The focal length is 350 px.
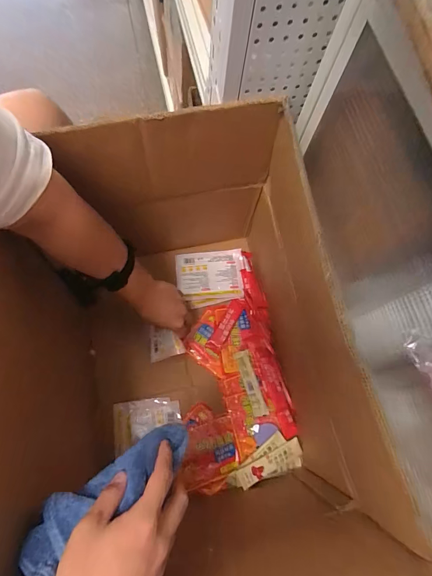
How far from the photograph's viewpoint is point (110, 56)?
1.212m

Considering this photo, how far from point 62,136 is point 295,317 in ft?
1.654

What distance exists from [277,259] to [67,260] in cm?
51.9

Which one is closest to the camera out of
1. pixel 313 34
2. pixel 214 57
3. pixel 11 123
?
pixel 11 123

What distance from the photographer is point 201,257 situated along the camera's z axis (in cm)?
80.4

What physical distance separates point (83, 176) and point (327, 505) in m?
0.595

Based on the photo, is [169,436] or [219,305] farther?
[219,305]

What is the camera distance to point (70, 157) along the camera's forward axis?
45.7 centimetres

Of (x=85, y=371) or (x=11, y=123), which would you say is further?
(x=85, y=371)

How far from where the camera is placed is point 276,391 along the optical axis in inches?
28.25

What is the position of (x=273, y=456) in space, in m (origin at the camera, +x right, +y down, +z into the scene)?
(0.108, 0.321, 0.677)

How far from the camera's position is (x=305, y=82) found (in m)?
0.415

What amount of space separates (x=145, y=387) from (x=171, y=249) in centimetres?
31.4

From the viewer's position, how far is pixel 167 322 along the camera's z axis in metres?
0.635

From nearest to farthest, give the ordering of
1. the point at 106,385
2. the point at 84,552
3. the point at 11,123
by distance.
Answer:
the point at 84,552 → the point at 11,123 → the point at 106,385

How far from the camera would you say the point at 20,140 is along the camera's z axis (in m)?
0.319

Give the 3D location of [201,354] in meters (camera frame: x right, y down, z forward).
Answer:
(-0.031, 0.142, 0.745)

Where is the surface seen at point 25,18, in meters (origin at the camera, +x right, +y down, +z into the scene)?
(-0.728, -1.026, 1.274)

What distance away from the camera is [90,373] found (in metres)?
0.720

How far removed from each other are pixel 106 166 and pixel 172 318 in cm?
28.5

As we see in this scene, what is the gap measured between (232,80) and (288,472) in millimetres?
699

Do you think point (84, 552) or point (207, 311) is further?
point (207, 311)

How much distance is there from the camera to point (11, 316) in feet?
1.953
